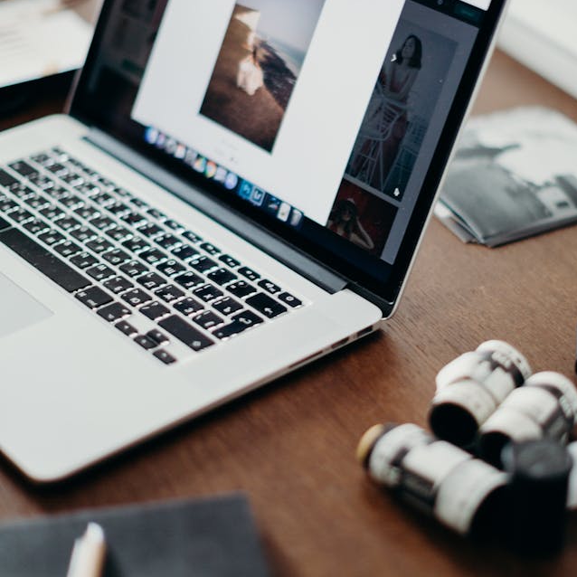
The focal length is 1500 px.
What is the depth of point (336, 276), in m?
0.807
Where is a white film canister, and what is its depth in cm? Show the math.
Position in the image: (532, 414)
Opposite edges: (478, 447), (575, 388)
Apparent span = sqrt((575 - 478)^2 + (447 - 388)^2) = 114 px
Actual span ≈ 5.3 cm
Distance = focal length * actual span / apparent span = 1500 * 5.3 / 114 = 69.7 cm
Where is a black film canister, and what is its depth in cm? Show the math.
Position in the image: (537, 496)
Opposite edges: (536, 440), (537, 556)
Apparent span = sqrt((537 - 536)^2 + (556 - 440)^2) = 116 px
Actual span ≈ 5.0 cm
Distance = focal length * actual span / apparent span = 1500 * 5.0 / 116 = 64.7 cm
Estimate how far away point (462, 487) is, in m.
0.665
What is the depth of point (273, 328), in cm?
76.7
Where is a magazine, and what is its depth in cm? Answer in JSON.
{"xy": [533, 177], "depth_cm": 95.5}
